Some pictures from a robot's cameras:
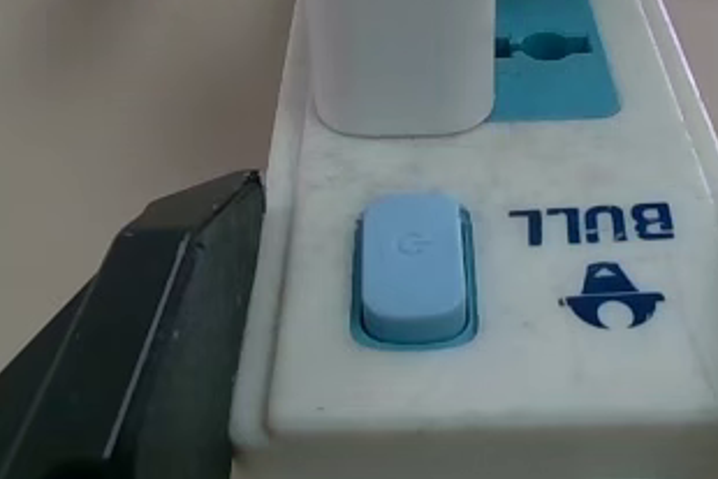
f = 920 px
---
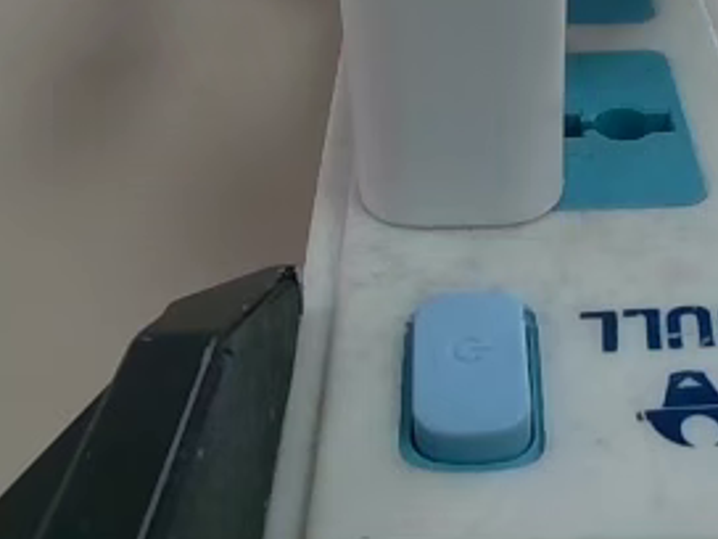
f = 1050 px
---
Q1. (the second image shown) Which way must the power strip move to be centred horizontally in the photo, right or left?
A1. left

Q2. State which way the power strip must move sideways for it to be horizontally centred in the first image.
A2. left

